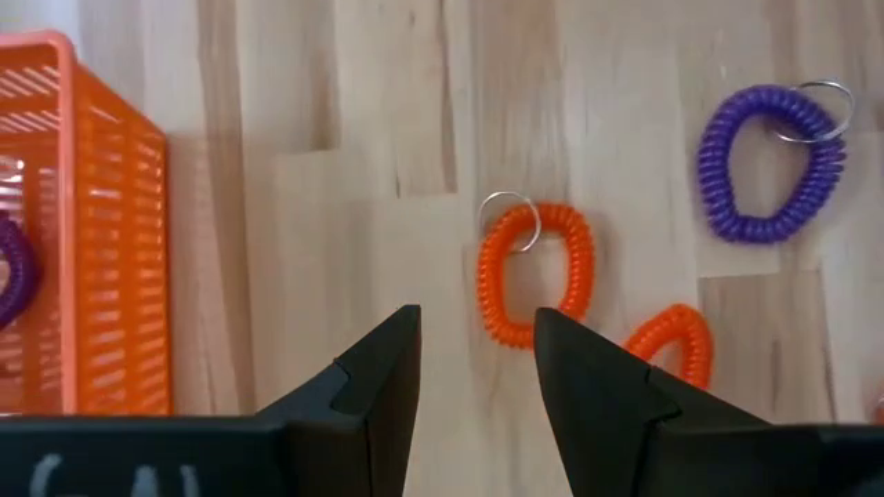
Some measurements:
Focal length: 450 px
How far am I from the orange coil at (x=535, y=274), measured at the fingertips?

6.7 cm

